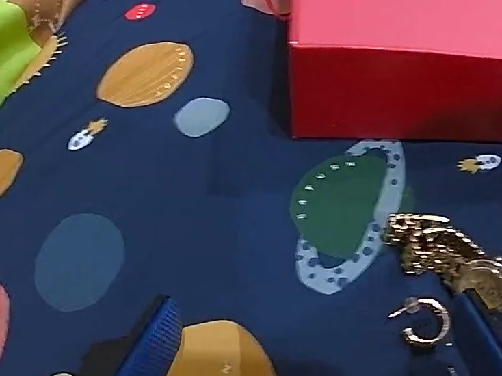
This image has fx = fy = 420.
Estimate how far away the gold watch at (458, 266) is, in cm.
14.8
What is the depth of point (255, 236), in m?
0.15
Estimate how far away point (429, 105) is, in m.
0.16
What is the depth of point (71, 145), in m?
0.17
